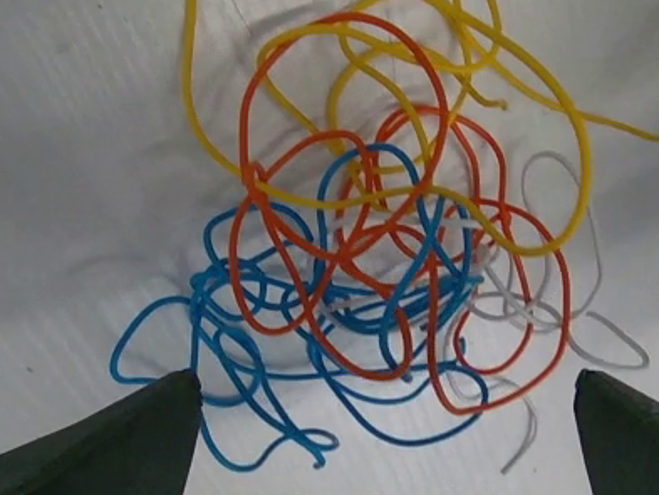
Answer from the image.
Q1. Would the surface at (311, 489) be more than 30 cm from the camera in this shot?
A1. no

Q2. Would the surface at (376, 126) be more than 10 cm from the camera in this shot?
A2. yes

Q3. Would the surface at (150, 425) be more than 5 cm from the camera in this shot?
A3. yes

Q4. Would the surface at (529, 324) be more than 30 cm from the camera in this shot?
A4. no

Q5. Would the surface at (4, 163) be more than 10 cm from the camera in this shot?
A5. yes

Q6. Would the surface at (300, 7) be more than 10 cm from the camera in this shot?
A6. yes

